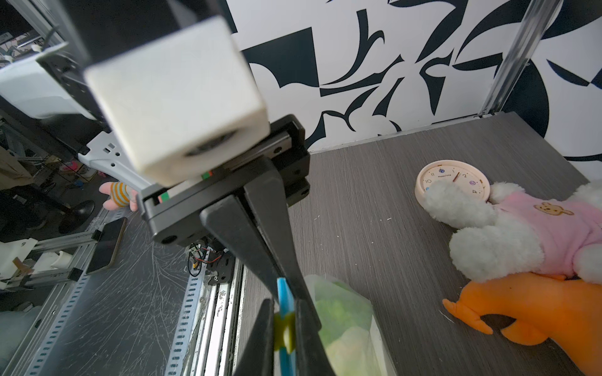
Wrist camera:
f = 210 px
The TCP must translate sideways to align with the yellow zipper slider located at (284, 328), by 0.1 in left.
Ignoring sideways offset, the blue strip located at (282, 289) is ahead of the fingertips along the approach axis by 0.2 in.
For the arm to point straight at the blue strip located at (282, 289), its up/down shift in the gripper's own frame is 0.2 in up.
